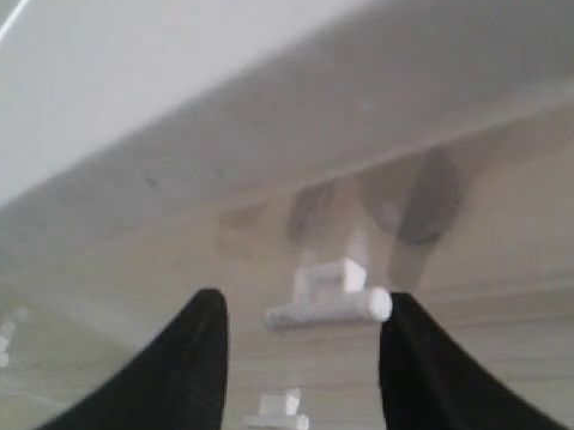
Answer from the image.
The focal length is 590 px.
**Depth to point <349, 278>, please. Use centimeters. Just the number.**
12.6

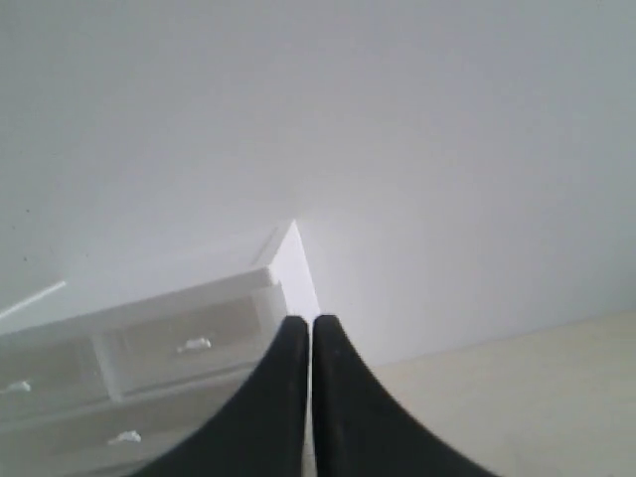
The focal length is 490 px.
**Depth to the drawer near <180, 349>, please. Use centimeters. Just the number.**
46.3

